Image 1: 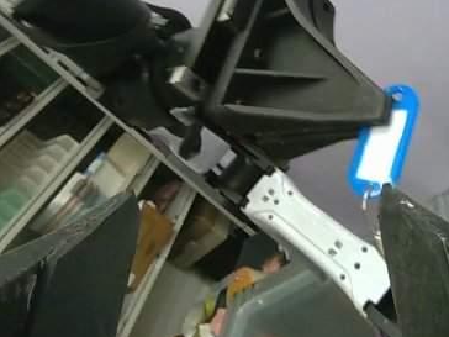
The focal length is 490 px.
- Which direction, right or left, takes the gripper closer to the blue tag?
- Right
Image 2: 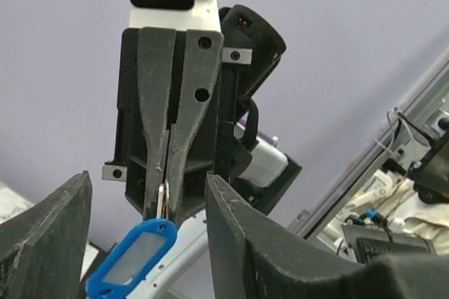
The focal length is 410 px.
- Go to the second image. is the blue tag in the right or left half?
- Left
